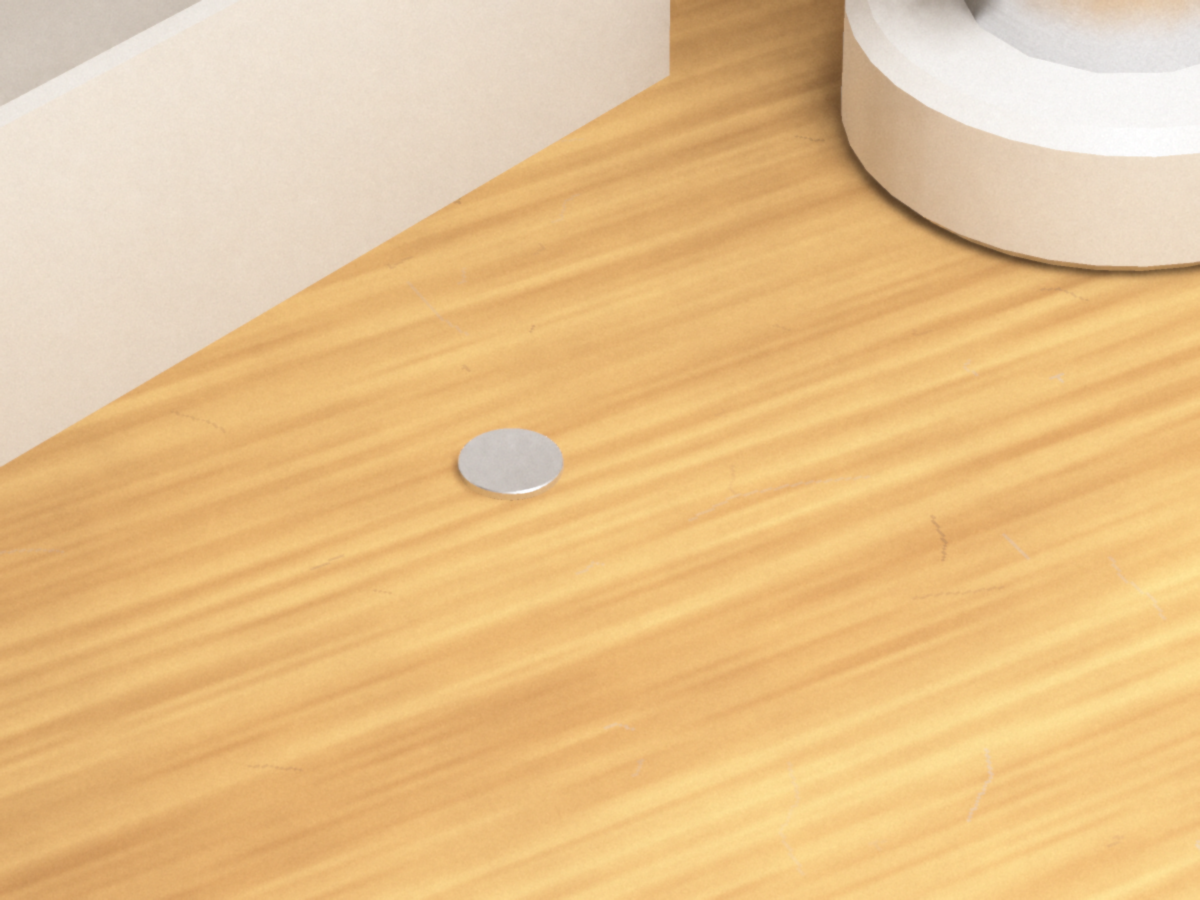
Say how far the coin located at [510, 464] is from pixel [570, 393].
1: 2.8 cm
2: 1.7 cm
1

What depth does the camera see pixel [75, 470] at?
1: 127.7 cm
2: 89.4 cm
2

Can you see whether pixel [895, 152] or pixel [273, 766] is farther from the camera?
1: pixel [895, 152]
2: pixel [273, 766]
1

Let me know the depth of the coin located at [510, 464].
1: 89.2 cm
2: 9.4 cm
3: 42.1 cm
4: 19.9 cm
1

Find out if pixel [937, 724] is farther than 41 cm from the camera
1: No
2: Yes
2

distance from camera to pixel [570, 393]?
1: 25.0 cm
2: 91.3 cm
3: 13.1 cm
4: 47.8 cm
2

